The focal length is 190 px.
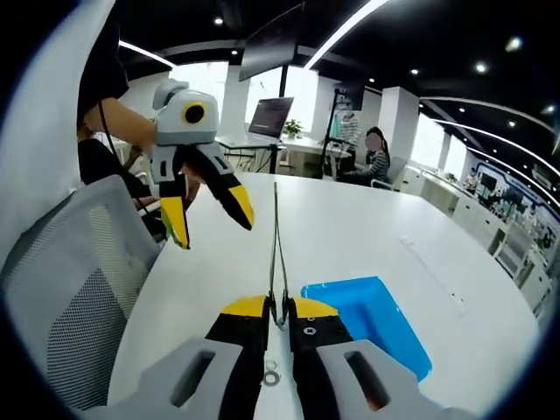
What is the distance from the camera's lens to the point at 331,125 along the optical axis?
176.1 cm

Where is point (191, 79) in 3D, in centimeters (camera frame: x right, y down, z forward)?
(-221.8, -333.5, 327.4)

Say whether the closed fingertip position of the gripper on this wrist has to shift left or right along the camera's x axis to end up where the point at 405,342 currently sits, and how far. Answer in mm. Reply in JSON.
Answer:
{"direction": "right", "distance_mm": 147}

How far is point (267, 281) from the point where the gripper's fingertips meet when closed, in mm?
153

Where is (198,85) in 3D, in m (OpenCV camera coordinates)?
(-2.027, -3.156, 3.398)

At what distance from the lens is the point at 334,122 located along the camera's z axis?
5.842 feet

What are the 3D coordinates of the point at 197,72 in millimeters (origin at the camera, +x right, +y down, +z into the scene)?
(-2059, -3496, 3214)

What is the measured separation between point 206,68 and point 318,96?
9.504 feet

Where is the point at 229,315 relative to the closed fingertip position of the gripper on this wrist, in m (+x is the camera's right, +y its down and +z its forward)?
(-0.029, -0.012, -0.047)

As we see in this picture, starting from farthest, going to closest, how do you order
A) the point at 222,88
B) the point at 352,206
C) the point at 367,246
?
the point at 222,88, the point at 352,206, the point at 367,246

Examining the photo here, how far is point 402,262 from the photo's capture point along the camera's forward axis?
0.35m

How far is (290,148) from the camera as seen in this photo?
217.2 cm

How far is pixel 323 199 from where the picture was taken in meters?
0.60

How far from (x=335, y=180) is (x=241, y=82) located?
338.6cm

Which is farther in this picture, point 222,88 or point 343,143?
point 222,88

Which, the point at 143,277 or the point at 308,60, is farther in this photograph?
the point at 308,60

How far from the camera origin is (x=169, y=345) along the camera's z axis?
0.475 ft

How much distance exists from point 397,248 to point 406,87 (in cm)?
474.1

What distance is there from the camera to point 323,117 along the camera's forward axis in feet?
13.04

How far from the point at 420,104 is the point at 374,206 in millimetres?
5184

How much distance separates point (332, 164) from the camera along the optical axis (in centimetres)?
229.6

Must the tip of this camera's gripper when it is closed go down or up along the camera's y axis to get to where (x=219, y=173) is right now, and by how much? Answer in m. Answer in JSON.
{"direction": "up", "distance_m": 0.106}

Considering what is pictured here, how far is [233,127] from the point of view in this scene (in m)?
4.01

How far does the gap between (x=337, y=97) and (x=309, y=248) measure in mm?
1975

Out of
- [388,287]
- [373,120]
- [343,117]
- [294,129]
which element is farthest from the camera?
[373,120]

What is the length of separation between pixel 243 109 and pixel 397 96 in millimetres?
3646

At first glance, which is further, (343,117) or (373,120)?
(373,120)
